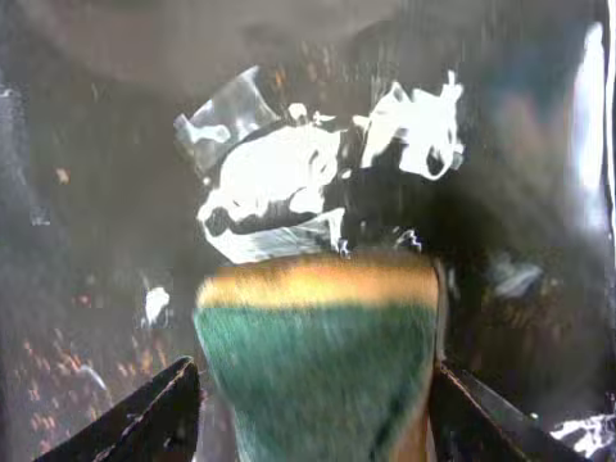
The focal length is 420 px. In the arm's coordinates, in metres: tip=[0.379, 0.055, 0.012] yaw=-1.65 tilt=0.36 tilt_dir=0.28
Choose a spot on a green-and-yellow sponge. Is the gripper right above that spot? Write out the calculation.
Green-and-yellow sponge: at (317, 334)
Spot straight below the gripper: (312, 382)
Gap right in the picture: about 0.004 m
Gap up in the picture: about 0.016 m
Picture right, in the arm's axes = (cos(yaw), sin(yaw)) = (cos(-1.65), sin(-1.65)) = (-0.079, -0.997)
Picture up, in the arm's axes = (-sin(yaw), cos(yaw)) = (0.997, -0.079)
Move = gap right * picture right + gap up * picture up = 0.004 * (-0.079, -0.997) + 0.016 * (0.997, -0.079) = (0.016, -0.005) m
Target = tip + move = (0.379, 0.055) + (0.016, -0.005) = (0.395, 0.050) m
Distance to move = sqrt(0.016^2 + (-0.005)^2) = 0.017 m
Lined up (within 0.02 m)? 0.017 < 0.02, so yes
